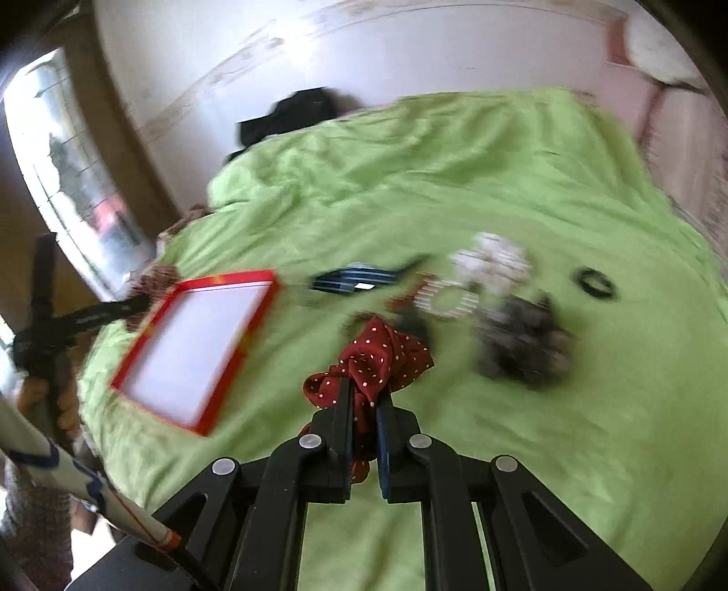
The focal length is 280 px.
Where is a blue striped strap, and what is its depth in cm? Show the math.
Position in the image: (355, 280)
Opposite edges: (308, 288), (419, 264)
Size in pixels = sqrt((419 - 308)^2 + (288 - 264)^2) = 114 px
Actual size ≈ 15.2 cm
Depth = focal length * actual size / size in pixels = 280 * 15.2 / 114 = 37.3 cm
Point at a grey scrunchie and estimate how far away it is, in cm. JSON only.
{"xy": [523, 345], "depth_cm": 19.1}
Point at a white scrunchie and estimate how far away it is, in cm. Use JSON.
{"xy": [493, 261], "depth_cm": 29.4}
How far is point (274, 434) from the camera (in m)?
0.249
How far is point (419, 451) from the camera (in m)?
0.074
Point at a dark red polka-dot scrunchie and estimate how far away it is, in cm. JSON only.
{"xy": [377, 358], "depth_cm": 11.9}
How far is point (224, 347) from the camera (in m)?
0.354
